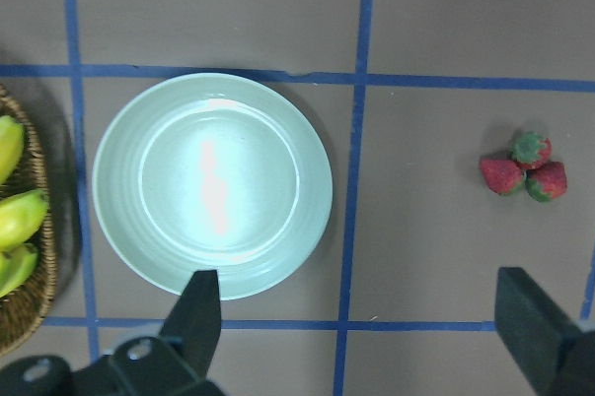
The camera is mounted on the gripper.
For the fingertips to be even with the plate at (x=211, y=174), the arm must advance 241 mm.
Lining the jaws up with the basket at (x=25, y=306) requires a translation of 279 mm left and 132 mm down.
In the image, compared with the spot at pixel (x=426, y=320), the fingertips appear higher.
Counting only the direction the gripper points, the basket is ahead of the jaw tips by 217 mm.
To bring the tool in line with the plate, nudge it left.
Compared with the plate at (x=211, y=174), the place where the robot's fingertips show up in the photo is lower.
